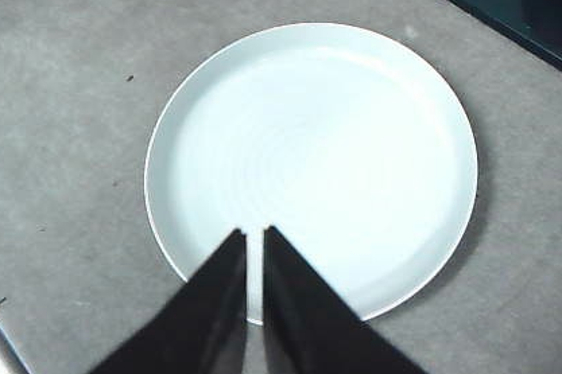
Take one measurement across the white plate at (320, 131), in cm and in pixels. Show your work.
Actual size ≈ 18.5 cm
Opposite edges: (144, 177), (475, 165)
Size in the image = √((475 − 144)² + (177 − 165)²) = 331 px
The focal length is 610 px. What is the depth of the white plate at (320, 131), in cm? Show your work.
Depth = focal length × actual size ÷ size in the image = 610 × 18.5 ÷ 331 = 34.1 cm
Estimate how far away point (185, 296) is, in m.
0.092
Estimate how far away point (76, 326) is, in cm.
33.8
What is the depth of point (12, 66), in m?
0.439
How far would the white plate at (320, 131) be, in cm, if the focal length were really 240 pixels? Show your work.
Depth = focal length × actual size ÷ size in the image = 240 × 18.5 ÷ 331 = 13.4 cm
